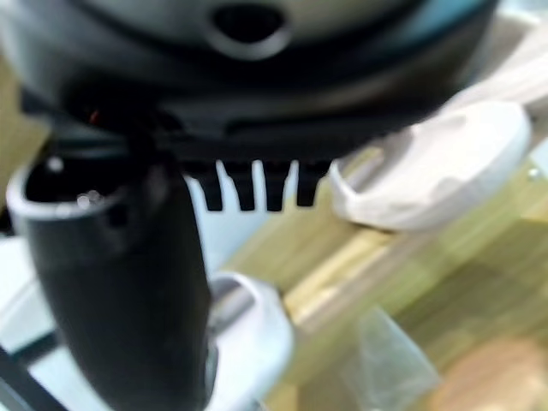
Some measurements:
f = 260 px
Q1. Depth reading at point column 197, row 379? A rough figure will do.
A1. Around 74 millimetres

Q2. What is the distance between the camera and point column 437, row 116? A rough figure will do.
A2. Around 205 millimetres

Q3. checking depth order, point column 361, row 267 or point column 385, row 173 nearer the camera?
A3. Point column 361, row 267

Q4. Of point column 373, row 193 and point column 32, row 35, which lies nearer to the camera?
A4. Point column 32, row 35

